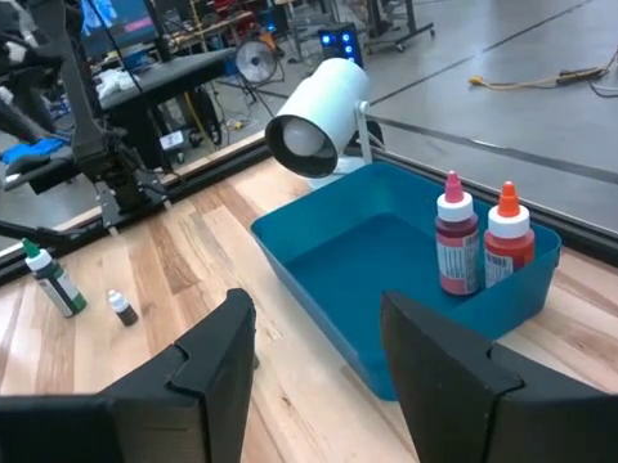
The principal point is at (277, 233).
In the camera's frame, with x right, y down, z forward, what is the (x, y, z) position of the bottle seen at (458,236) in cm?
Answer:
15.2, 0.2, 35.3
